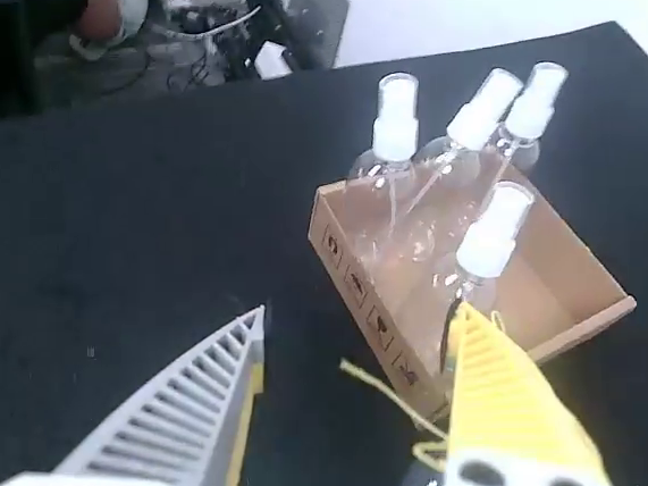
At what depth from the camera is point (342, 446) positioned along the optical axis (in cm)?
29.6

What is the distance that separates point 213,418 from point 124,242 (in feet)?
0.895

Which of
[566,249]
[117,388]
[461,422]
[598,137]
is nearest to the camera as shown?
[461,422]

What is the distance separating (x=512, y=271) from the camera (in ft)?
1.245

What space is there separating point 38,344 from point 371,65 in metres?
0.348

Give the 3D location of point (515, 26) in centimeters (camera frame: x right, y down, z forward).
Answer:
(29.2, -32.9, 78.2)

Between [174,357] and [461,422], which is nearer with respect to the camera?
[461,422]

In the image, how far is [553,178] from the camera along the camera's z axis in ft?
1.473

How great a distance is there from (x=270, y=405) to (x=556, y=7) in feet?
2.259

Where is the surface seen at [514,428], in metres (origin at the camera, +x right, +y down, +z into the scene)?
(0.032, 0.031, 0.088)

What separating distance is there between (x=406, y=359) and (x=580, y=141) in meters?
0.309

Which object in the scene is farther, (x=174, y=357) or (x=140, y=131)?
(x=140, y=131)

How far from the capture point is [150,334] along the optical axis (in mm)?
311

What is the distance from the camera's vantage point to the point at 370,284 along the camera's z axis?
0.302 meters

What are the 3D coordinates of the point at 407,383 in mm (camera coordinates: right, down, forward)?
(49, 81, 301)

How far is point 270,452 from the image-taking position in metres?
0.289

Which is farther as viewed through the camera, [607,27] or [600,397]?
[607,27]

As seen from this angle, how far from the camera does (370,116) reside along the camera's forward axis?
17.16 inches

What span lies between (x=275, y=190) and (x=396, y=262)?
10.4 centimetres

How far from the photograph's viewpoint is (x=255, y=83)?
43.4cm

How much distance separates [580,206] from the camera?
1.436 ft

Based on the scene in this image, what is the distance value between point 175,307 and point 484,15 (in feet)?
2.437

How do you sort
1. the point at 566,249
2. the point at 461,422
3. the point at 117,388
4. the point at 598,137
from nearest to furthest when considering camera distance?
1. the point at 461,422
2. the point at 117,388
3. the point at 566,249
4. the point at 598,137
